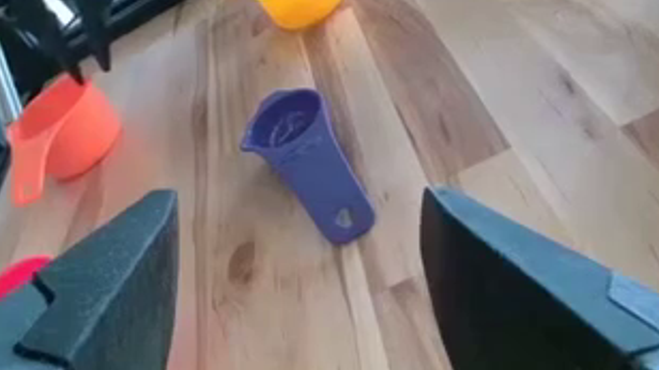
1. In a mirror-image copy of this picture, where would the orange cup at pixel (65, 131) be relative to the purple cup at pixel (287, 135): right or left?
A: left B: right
B
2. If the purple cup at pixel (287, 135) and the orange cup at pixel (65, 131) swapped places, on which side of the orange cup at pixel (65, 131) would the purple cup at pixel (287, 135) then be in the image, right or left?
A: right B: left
B
